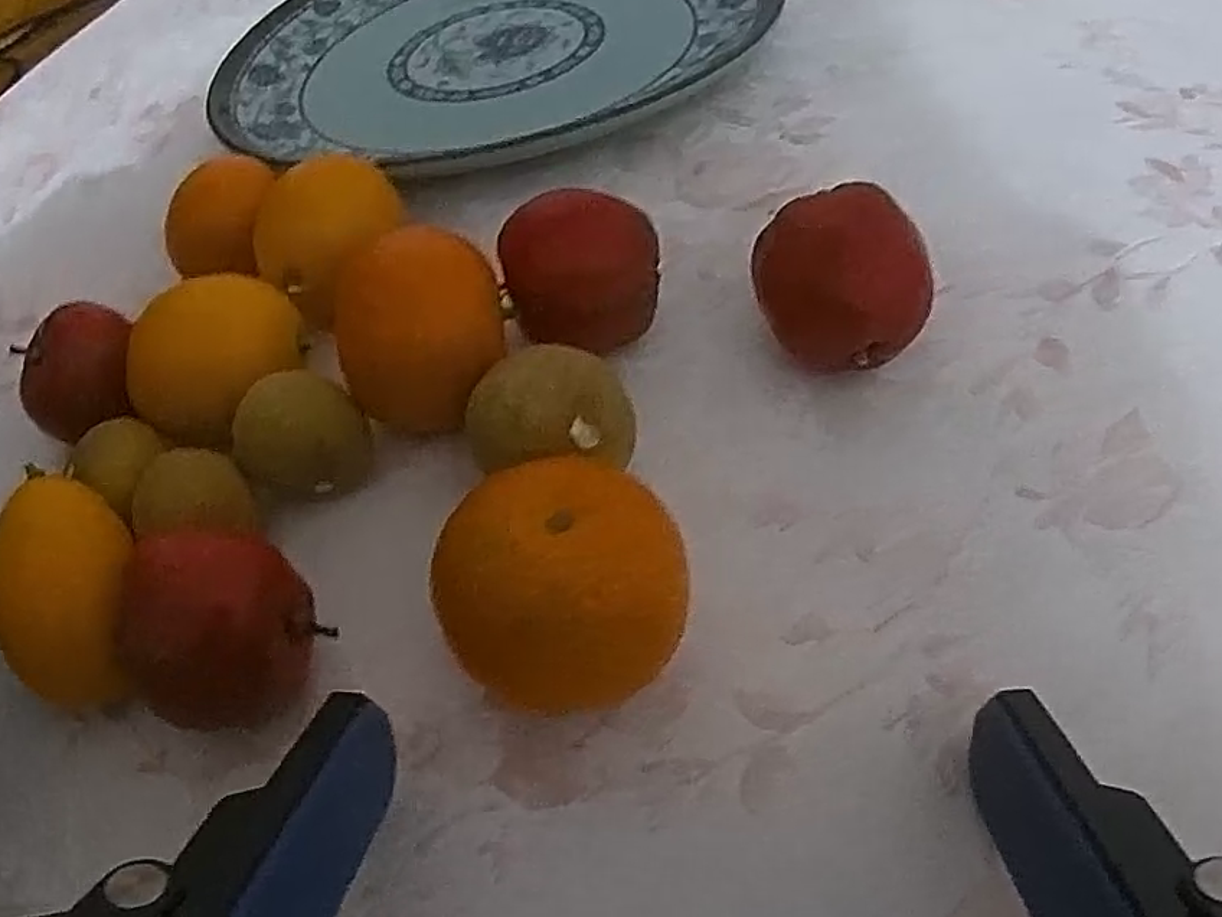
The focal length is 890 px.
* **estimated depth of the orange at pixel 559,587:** 108 mm.
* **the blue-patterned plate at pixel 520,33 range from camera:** 250 mm.
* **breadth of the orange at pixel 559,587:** 34 mm.
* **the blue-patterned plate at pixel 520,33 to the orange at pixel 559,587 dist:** 208 mm.
